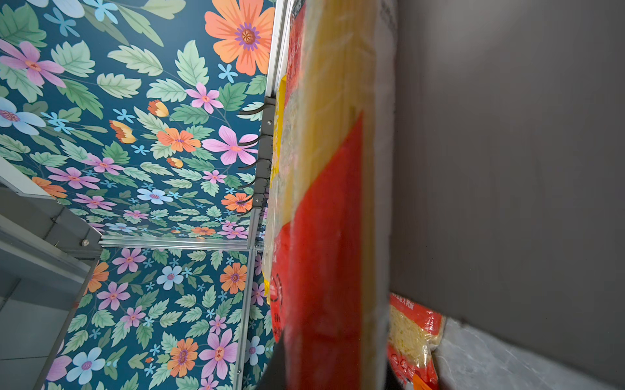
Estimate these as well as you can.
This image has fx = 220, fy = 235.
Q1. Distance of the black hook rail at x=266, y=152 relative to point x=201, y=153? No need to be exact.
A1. about 169 millimetres

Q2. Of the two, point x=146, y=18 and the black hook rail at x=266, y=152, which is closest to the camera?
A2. point x=146, y=18

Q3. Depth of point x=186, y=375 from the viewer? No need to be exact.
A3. about 750 millimetres

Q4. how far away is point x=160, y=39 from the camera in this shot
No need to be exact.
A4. about 331 millimetres

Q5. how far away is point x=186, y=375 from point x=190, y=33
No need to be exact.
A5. about 968 millimetres

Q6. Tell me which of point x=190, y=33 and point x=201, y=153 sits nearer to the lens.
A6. point x=190, y=33

